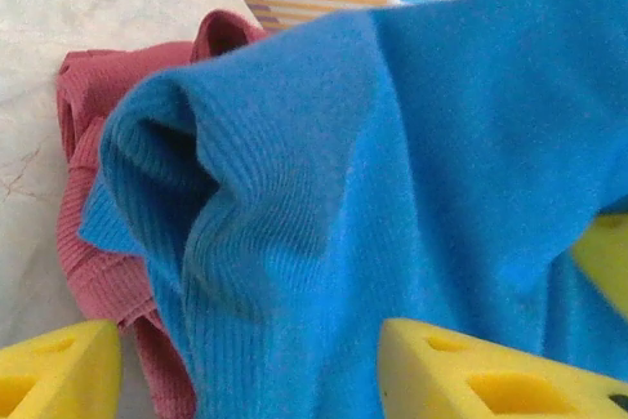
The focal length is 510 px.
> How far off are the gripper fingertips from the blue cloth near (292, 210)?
Approximately 2.7 cm.
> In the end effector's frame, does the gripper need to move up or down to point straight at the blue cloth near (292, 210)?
Up.
